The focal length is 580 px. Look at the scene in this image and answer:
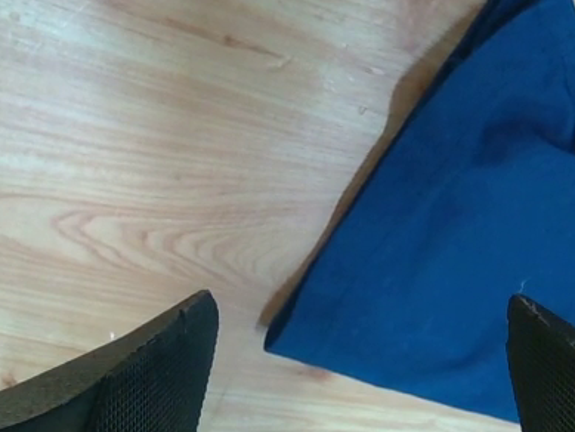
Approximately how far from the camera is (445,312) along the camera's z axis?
0.27m

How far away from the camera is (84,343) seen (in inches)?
9.83

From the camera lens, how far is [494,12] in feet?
0.67

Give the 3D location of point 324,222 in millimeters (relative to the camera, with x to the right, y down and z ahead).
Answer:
(16, 3, 240)

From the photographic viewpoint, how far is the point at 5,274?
23.0 centimetres

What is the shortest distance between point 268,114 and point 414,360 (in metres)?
0.14

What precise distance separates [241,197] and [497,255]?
0.395ft

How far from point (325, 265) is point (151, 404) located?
0.14 m

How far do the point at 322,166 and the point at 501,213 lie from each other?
0.09 meters

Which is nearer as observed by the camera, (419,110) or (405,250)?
(419,110)

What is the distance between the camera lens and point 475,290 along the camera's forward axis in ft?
0.87

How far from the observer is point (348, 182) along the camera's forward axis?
23.3 centimetres

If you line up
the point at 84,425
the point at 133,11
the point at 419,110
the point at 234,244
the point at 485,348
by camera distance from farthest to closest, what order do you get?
the point at 485,348 > the point at 234,244 > the point at 419,110 > the point at 133,11 > the point at 84,425

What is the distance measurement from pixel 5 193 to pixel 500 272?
8.13 inches

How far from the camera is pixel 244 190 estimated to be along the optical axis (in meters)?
0.23

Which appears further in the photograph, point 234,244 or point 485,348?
point 485,348

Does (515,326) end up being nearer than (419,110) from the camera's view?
Yes

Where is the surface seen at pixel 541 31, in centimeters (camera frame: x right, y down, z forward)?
(9.3, -6.8, 20.2)

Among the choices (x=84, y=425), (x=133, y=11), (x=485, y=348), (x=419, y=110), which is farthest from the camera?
(x=485, y=348)

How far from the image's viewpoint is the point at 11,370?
250mm

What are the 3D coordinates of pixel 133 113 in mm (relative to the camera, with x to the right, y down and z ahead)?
(-52, -35, 209)

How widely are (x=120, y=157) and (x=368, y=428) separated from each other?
19.0 cm

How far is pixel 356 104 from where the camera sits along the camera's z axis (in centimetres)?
21.8
